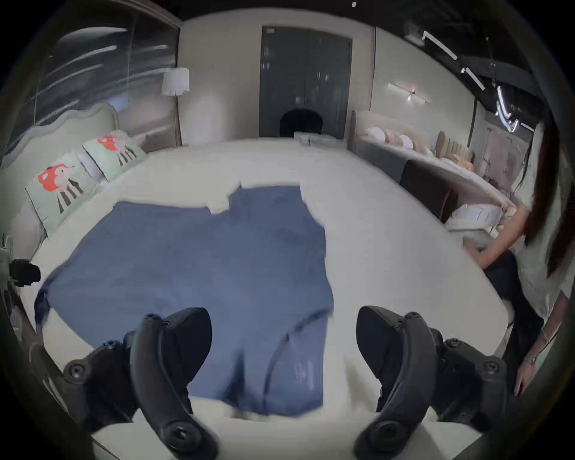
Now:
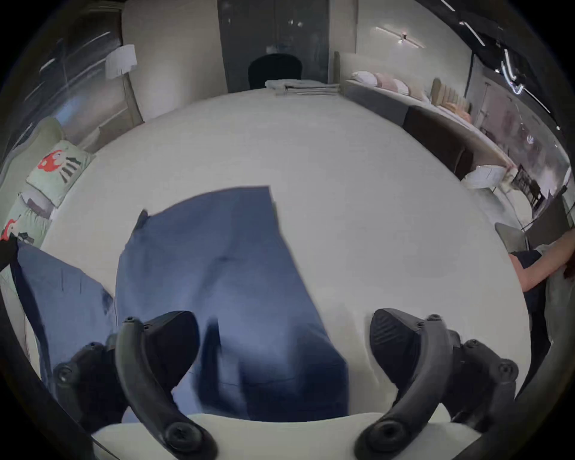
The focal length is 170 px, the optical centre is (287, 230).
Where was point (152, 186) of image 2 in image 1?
[233, 178]
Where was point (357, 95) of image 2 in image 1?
[366, 151]
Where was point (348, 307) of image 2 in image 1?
[328, 219]
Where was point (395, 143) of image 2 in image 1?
[371, 179]
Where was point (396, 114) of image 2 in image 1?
[395, 169]
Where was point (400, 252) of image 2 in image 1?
[354, 211]
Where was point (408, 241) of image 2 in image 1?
[360, 210]
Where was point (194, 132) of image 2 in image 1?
[251, 160]
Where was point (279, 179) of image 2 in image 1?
[304, 186]
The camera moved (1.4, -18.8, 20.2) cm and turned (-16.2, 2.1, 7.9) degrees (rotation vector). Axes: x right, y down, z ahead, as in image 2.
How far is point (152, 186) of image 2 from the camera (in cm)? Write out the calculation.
Same point in image 1: (233, 178)
Lens distortion: too large to triangulate
Depth ≈ 21.7 cm
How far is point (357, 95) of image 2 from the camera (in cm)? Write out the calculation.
Same point in image 1: (366, 151)
Lens distortion: too large to triangulate
Depth ≈ 156.2 cm
